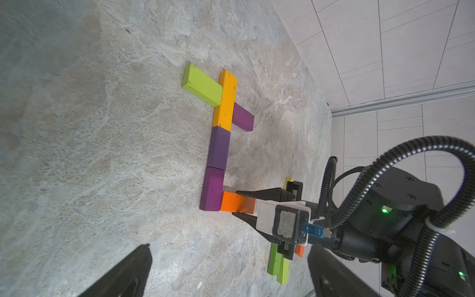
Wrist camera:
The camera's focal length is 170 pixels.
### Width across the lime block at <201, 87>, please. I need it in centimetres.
3.4 cm

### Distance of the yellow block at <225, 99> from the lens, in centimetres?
26.4 cm

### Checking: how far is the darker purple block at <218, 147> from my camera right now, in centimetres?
25.2 cm

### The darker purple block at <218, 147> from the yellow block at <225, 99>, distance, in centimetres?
7.4 cm

